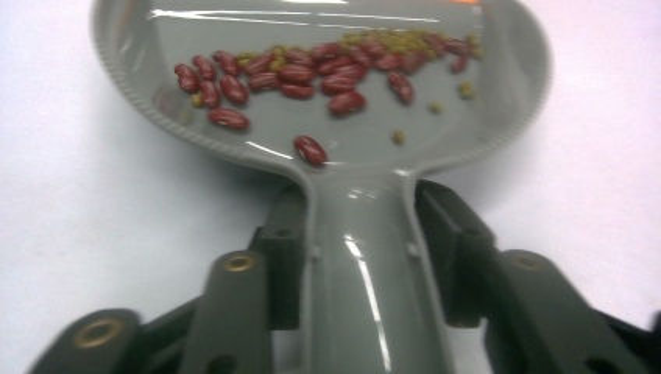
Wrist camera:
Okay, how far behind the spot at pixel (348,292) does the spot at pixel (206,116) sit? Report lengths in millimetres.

Approximately 32 millimetres.

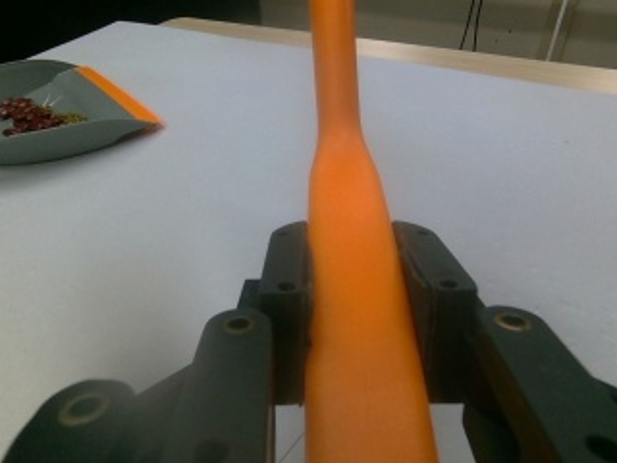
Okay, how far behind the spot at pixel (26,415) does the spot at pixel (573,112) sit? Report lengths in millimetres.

Approximately 124 millimetres.

